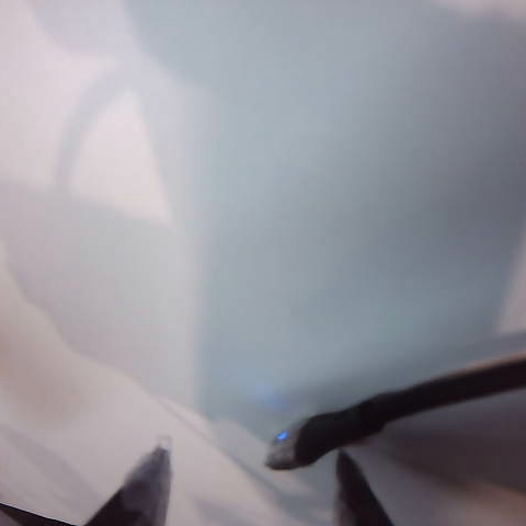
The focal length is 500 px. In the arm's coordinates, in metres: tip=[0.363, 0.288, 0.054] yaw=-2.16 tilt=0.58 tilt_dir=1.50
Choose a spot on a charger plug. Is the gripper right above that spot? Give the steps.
Charger plug: pixel (306, 437)
Going straight down, the gripper lands at: (301, 378)
Gap right in the picture ≈ 0.006 m
Gap up in the picture ≈ -0.008 m
Picture right, in the arm's axes = (cos(yaw), sin(yaw)) = (cos(-2.16), sin(-2.16)) = (-0.556, -0.831)
Picture up, in the arm's axes = (-sin(yaw), cos(yaw)) = (0.831, -0.556)
Move = gap right * picture right + gap up * picture up = 0.006 * (-0.556, -0.831) + (-0.008) * (0.831, -0.556) = (-0.010, -0.001) m
Goal = tip + move = (0.363, 0.288) + (-0.010, -0.001) = (0.353, 0.287) m
Length of the move = sqrt((-0.010)^2 + (-0.001)^2) = 0.010 m
Lined up (within 0.02 m)? 0.010 < 0.02, so yes
